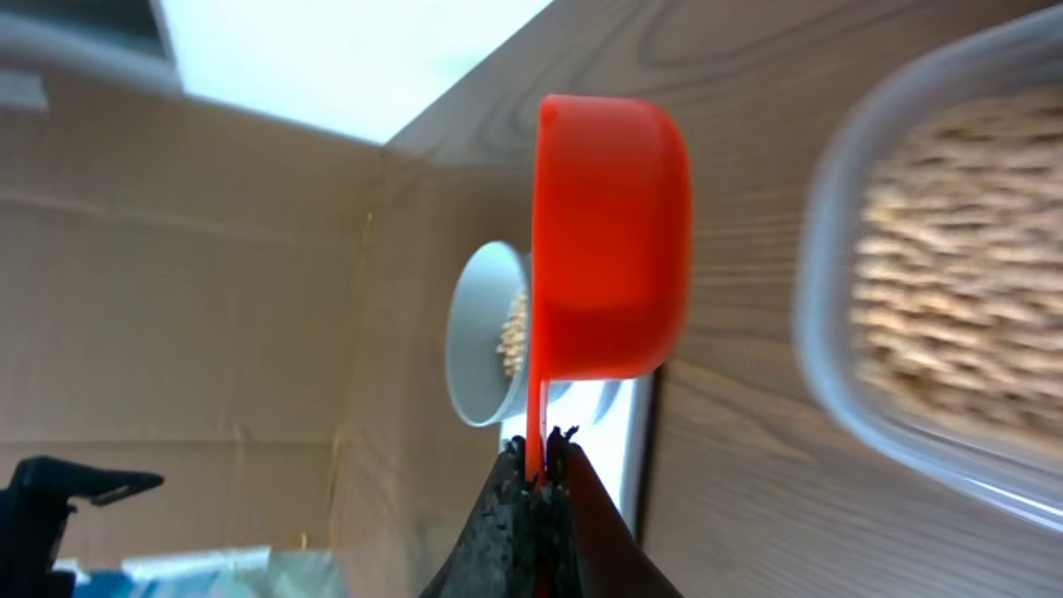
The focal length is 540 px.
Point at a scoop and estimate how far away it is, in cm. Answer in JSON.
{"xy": [610, 218], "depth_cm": 9.3}
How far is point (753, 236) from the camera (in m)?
0.28
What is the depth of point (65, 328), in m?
0.87
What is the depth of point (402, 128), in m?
0.96
